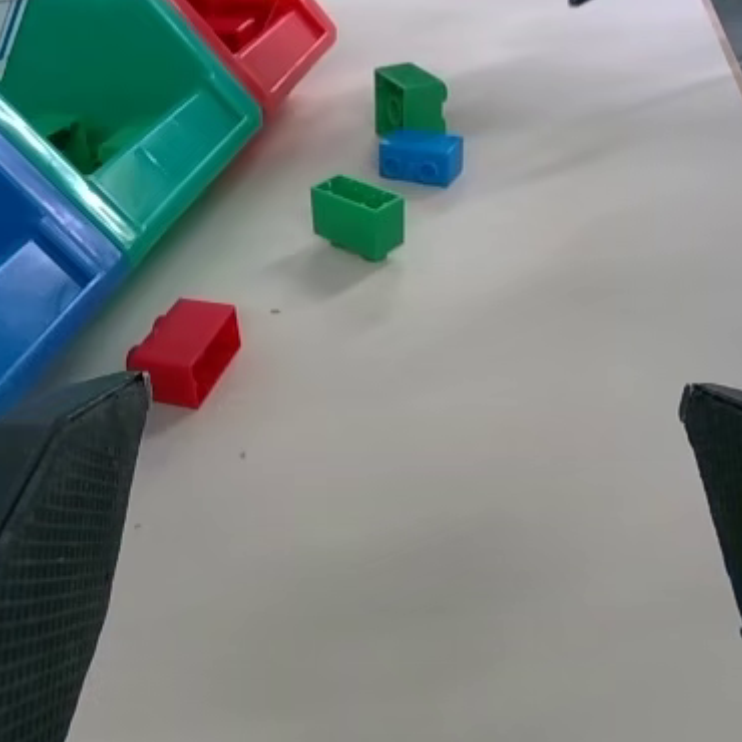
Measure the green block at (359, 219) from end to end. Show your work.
Physical size ≈ 3.7 cm
Edge pixels: (312, 202), (404, 235)
Size in the image = √((404 - 312)² + (235 - 202)²) = 98 px
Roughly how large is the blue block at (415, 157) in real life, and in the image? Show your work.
Physical size ≈ 3.5 cm
Edge pixels: (380, 154), (462, 162)
Size in the image = √((462 - 380)² + (162 - 154)²) = 82 px
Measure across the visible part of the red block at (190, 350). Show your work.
Physical size ≈ 2.4 cm
Edge pixels: (155, 324), (221, 373)
Size in the image = √((221 - 155)² + (373 - 324)²) = 82 px
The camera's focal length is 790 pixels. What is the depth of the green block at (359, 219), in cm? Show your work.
Distance = focal length · physical size / size in the image = 790 · 3.7 / 98 = 29.8 cm
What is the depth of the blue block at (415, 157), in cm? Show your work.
Distance = focal length · physical size / size in the image = 790 · 3.5 / 82 = 33.7 cm
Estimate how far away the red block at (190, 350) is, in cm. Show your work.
Distance = focal length · physical size / size in the image = 790 · 2.4 / 82 = 23.1 cm
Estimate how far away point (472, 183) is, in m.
0.337
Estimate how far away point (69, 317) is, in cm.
21.2
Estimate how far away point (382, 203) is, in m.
0.283
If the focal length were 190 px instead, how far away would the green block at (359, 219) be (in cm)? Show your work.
Distance = focal length · physical size / size in the image = 190 · 3.7 / 98 = 7.2 cm
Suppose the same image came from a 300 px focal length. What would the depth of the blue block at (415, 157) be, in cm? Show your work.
Distance = focal length · physical size / size in the image = 300 · 3.5 / 82 = 12.8 cm
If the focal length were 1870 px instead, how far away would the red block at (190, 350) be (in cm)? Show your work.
Distance = focal length · physical size / size in the image = 1870 · 2.4 / 82 = 54.7 cm
